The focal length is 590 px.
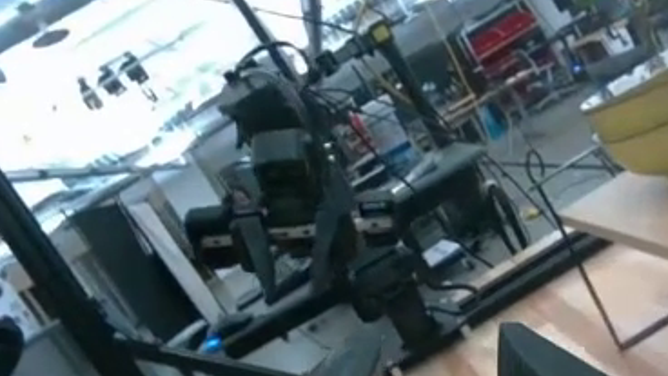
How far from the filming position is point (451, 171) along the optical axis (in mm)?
1338

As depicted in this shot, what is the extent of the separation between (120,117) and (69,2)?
89.5 centimetres

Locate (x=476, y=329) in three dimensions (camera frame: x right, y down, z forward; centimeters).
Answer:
(19.3, 19.1, 77.0)

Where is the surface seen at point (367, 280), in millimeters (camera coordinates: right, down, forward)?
(45, 122, 766)

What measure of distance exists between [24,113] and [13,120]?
8.8 cm

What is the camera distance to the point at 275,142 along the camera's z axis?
1.695 ft

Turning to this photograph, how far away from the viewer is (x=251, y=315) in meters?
1.328

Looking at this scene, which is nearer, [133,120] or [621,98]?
[621,98]

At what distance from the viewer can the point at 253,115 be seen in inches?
21.60

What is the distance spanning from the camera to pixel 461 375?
26.39 inches

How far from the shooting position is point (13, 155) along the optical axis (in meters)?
4.390

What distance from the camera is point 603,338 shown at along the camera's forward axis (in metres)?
0.563

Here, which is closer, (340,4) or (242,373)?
(242,373)

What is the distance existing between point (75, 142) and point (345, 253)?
442.3cm

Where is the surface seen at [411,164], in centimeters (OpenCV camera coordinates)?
(22.7, -6.6, 171.5)

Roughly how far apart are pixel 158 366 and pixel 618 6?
4.330 meters

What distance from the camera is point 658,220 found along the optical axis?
1.204 ft

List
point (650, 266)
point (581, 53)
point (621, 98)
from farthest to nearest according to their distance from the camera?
point (581, 53) → point (650, 266) → point (621, 98)

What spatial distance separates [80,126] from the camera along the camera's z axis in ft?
14.809

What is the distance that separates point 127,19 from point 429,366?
4.379m

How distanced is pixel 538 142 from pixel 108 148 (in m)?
3.225

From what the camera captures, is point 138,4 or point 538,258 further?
point 138,4

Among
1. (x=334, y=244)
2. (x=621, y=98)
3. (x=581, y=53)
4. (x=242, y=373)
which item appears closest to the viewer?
(x=621, y=98)
